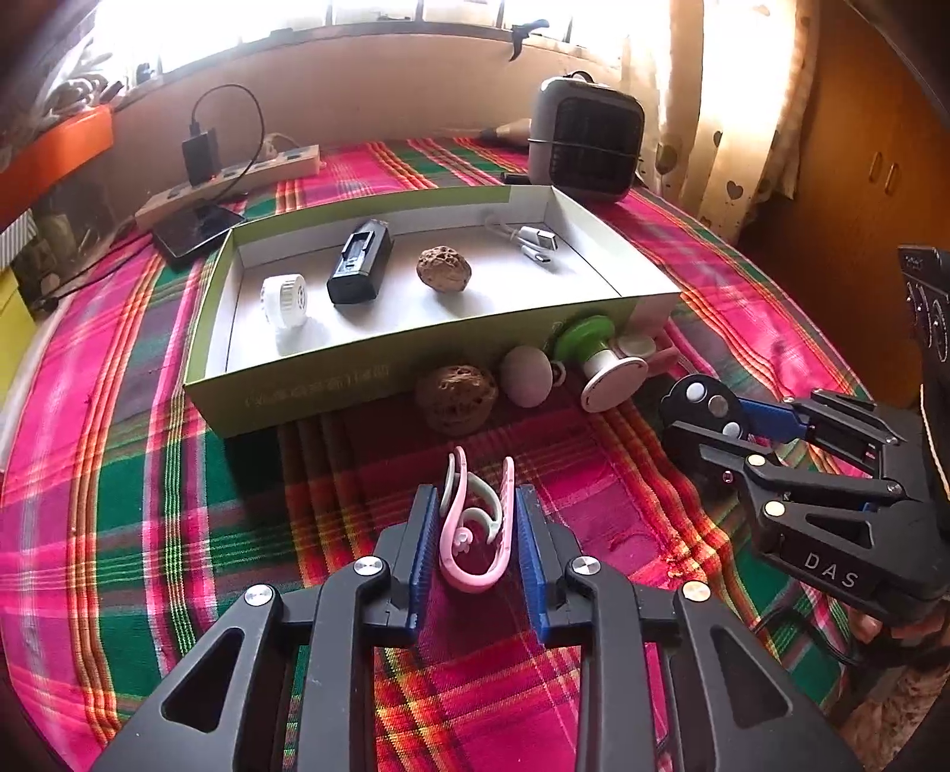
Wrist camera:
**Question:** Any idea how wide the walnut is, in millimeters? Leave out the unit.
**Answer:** 30

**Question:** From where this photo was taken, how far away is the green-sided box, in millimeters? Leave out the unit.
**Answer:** 130

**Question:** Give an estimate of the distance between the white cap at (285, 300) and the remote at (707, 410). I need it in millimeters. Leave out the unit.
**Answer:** 207

